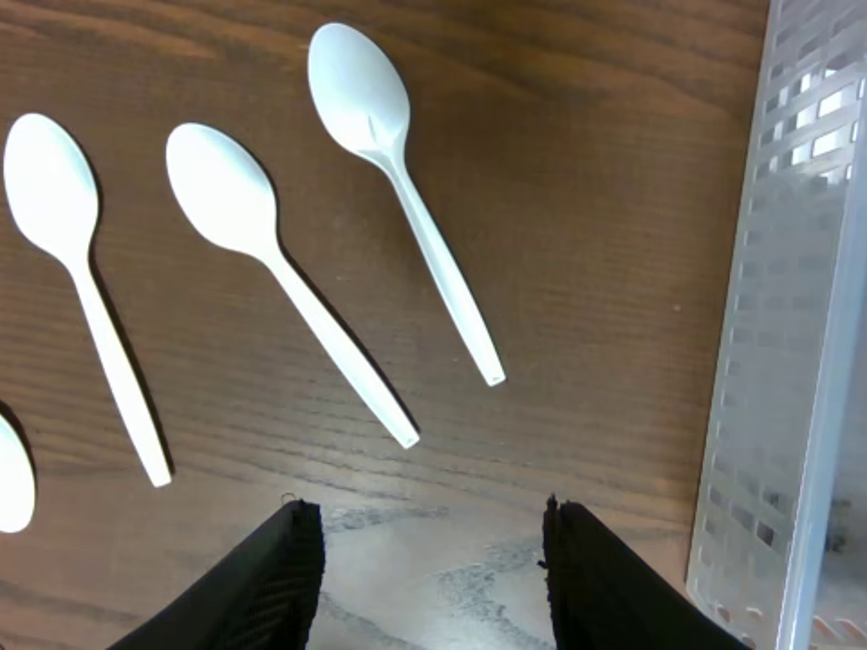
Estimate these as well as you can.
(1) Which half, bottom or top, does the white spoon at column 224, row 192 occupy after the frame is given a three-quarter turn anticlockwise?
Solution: top
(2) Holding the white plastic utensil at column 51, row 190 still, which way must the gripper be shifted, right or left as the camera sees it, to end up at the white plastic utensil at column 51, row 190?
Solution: left
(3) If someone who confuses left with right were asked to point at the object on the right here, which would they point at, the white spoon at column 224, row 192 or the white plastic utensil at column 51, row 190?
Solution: the white plastic utensil
